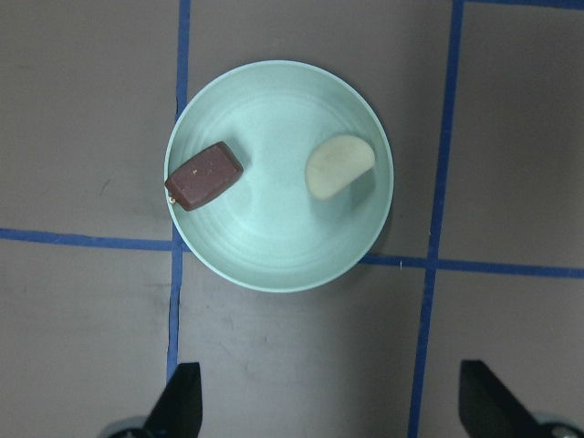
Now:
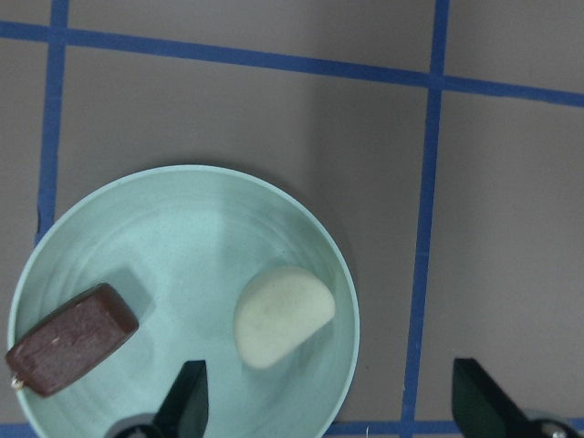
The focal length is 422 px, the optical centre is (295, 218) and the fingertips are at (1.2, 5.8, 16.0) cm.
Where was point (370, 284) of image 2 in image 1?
[405, 153]
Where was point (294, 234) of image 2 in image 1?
[347, 113]
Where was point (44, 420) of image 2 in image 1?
[185, 230]
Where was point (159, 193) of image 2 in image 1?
[254, 84]
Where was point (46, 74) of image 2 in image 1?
[180, 4]
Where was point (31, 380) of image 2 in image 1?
[181, 196]
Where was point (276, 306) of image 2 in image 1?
[333, 155]
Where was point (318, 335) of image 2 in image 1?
[364, 185]
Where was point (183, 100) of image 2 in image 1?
[271, 17]
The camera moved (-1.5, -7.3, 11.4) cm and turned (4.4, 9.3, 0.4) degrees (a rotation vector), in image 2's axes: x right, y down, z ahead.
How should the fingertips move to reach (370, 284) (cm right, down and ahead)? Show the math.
Match in image 1: (405, 153)
Lens distortion: small
With the camera's turn undone = (405, 153) rotated by (-4.4, -9.3, -0.4) degrees = (333, 187)
Parallax in y = 187 − 284 = -97 px
Pixels from centre = 187 − 218 = -31 px
Depth = (focal length × move down − pixels from centre × move ahead) ÷ parallax = (422 × (-7.3) − (-31) × 11.4) ÷ (-97) = (-3080.6 − (-353.4)) ÷ (-97) = -2727.2 ÷ (-97) = 28.1 cm
Right of the camera = (x − centre x) × depth ÷ focal length = (370 − 295) × 28.1 ÷ 422 = 5.0 cm
Down from the camera = (y − centre y) × depth ÷ focal length = (284 − 218) × 28.1 ÷ 422 = 4.4 cm
Offset = (right, down, depth) − fingertips = (5.0, 4.4, 28.1) − (1.2, 5.8, 16.0) = (3.8, -1.4, 12.1) cm
Between the fingers? no
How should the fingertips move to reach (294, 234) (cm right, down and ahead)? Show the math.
Match in image 1: (347, 113)
Lens distortion: small
With the camera's turn undone = (347, 113) rotated by (-4.4, -9.3, -0.4) degrees = (277, 147)
Parallax in y = 147 − 234 = -87 px
Pixels from centre = 147 − 218 = -71 px
Depth = (focal length × move down − pixels from centre × move ahead) ÷ parallax = (422 × (-7.3) − (-71) × 11.4) ÷ (-87) = (-3080.6 − (-809.4)) ÷ (-87) = -2271.2 ÷ (-87) = 26.1 cm
Right of the camera = (x − centre x) × depth ÷ focal length = (294 − 295) × 26.1 ÷ 422 = -0.1 cm
Down from the camera = (y − centre y) × depth ÷ focal length = (234 − 218) × 26.1 ÷ 422 = 1.0 cm
Offset = (right, down, depth) − fingertips = (-0.1, 1.0, 26.1) − (1.2, 5.8, 16.0) = (-1.3, -4.8, 10.1) cm
Between the fingers? no
